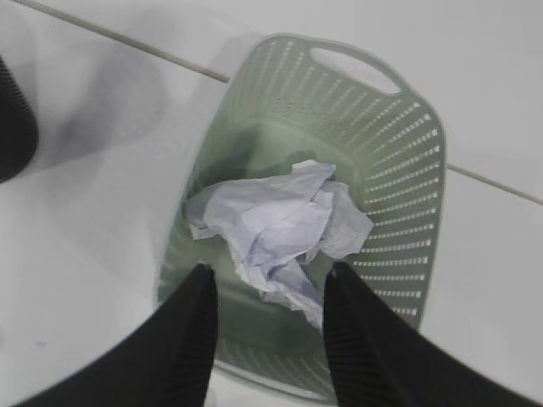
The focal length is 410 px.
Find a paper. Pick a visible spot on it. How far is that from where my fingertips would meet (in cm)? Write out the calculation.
Where the fingertips would meet: at (269, 274), depth ~ 12.1 cm
Paper: at (280, 225), depth ~ 26.9 cm
Forward = object depth - fingertip depth = 26.9 - 12.1 = 14.8 cm
Right of the fingertips ~ 0.5 cm
Down from the fingertips ~ -0.1 cm
Straight-line distance = sqrt(forward**2 + right**2 + down**2) = sqrt(14.8**2 + 0.5**2 + (-0.1)**2) = 14.8 cm
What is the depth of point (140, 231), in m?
0.301
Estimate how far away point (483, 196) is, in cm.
39.9
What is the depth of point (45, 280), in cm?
27.7
